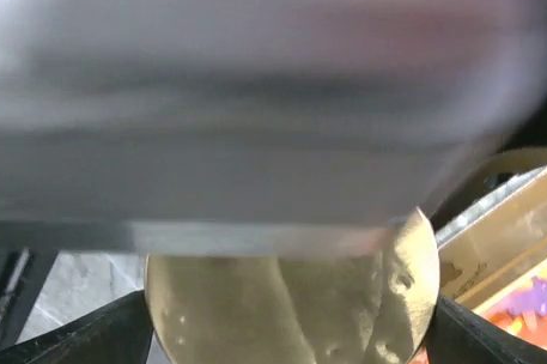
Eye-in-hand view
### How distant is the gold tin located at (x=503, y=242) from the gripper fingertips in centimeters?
9.0

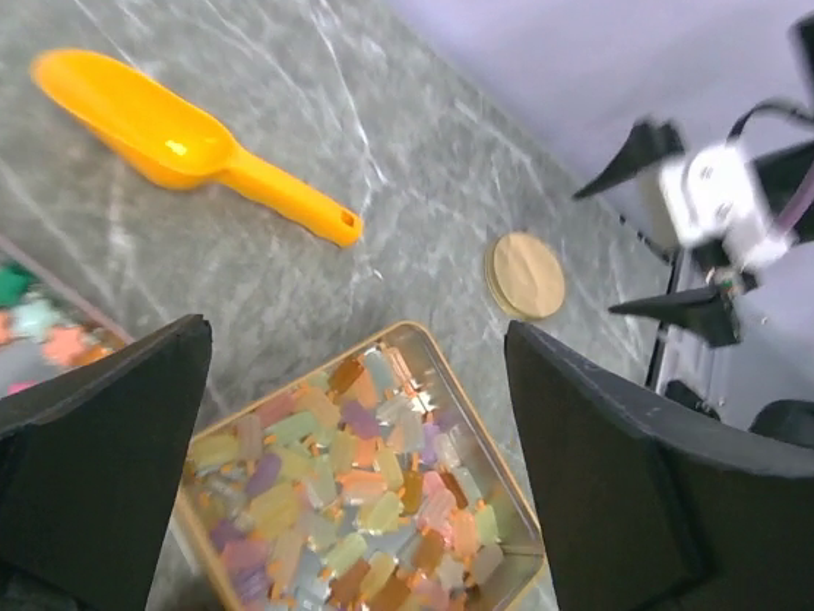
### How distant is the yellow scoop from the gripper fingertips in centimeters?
26.8

